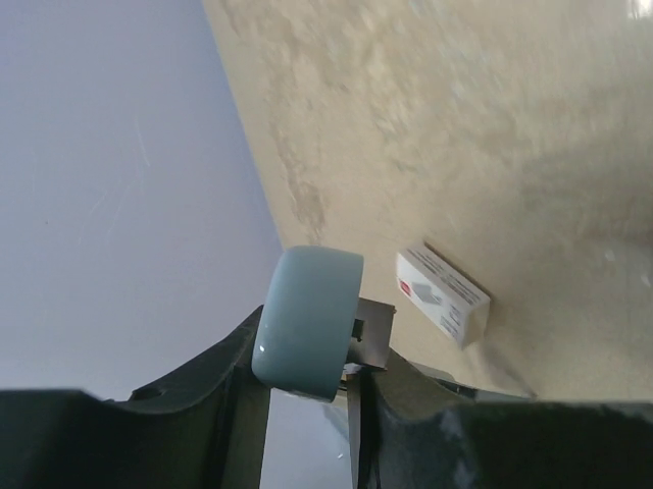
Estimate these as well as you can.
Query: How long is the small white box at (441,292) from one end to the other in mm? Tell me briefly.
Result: around 59 mm
